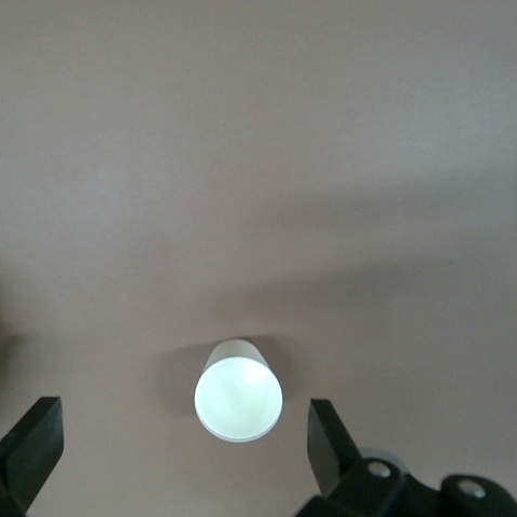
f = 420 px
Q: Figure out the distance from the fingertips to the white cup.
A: 0.205 m
